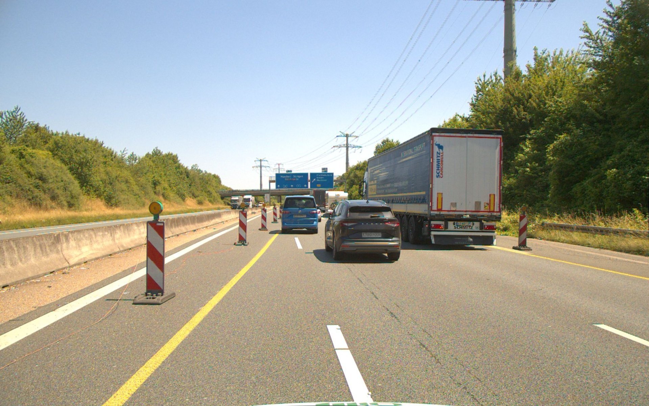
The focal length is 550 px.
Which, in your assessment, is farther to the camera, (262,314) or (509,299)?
(509,299)

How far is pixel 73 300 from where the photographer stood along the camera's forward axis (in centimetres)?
835

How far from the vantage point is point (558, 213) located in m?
26.7

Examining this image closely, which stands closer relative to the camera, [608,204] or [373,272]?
[373,272]

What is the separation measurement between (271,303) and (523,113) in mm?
39639

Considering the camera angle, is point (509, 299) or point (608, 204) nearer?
point (509, 299)

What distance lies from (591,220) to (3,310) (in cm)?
2581

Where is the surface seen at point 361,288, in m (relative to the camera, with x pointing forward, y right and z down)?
(9.82, 0.57, 1.52)

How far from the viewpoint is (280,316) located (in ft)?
24.4

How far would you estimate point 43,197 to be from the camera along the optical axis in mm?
59598

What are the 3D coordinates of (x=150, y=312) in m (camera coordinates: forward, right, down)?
(7.72, -2.53, 1.51)

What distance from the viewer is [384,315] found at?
24.6ft

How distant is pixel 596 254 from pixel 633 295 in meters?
8.53

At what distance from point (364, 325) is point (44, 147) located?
259ft

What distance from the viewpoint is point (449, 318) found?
731 cm

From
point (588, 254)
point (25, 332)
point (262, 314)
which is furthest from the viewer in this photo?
point (588, 254)

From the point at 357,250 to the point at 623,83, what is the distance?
901 inches

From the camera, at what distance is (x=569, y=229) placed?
23.8m

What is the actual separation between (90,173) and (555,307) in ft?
261

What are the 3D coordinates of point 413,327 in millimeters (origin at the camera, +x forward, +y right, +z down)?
(6837, 1047, 1521)

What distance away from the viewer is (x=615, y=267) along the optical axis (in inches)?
538

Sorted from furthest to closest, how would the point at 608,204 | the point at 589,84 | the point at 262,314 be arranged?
the point at 589,84 → the point at 608,204 → the point at 262,314

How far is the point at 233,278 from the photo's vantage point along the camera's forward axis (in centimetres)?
1096
